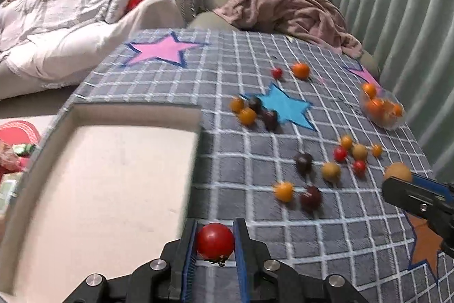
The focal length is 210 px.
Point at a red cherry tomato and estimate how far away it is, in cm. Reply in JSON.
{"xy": [214, 238], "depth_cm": 10.7}
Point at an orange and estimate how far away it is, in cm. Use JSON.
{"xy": [300, 69], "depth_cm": 38.1}
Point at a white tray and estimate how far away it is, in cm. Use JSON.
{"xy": [100, 202], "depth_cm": 20.7}
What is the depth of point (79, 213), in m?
0.196
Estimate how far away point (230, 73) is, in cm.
38.4
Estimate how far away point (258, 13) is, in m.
0.747
